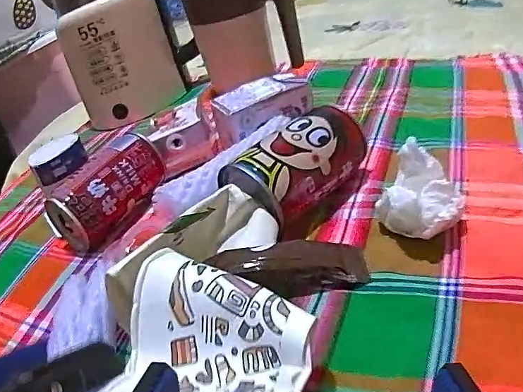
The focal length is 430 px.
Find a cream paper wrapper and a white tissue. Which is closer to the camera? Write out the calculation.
Cream paper wrapper: at (236, 342), depth ~ 16.1 cm
White tissue: at (424, 202), depth ~ 20.5 cm
Depths: 16.1 < 20.5
Closer: cream paper wrapper
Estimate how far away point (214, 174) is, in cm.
26.1
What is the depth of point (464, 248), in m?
0.213
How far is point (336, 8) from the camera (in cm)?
107.3
